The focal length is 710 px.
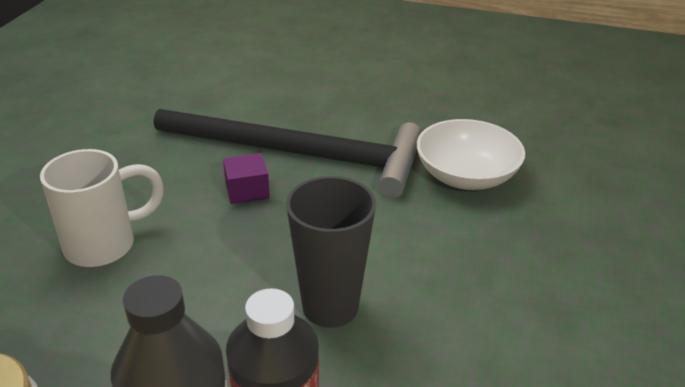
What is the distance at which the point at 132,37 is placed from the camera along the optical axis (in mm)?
1031

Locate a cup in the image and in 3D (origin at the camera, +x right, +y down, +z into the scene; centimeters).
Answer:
[330,250], at (-0.9, 4.3, 52.8)

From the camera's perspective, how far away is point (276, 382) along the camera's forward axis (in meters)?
0.442

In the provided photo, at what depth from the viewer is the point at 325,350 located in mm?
573

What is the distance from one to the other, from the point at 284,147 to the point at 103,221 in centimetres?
23.3

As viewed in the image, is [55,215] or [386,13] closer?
[55,215]

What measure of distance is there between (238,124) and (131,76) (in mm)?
227

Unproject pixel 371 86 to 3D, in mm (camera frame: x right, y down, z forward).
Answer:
(38, -140, 924)

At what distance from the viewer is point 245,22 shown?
3.534 ft

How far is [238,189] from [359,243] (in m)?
0.219

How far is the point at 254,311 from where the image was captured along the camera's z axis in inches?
17.28

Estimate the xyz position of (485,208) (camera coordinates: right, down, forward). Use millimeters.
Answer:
(146, 15, 724)

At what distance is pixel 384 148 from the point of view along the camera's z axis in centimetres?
76.4

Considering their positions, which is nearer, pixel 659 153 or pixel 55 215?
pixel 55 215

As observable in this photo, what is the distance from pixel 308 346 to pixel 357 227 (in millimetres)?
103

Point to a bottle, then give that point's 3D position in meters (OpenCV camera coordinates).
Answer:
(272,345), at (-0.044, 0.095, 0.441)

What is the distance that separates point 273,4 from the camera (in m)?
1.135

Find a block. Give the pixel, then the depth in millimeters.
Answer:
[246, 178], 709 millimeters

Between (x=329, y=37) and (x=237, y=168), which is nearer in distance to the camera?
(x=237, y=168)

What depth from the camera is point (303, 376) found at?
1.481ft

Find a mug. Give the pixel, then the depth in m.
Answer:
[96,208], 0.612 m
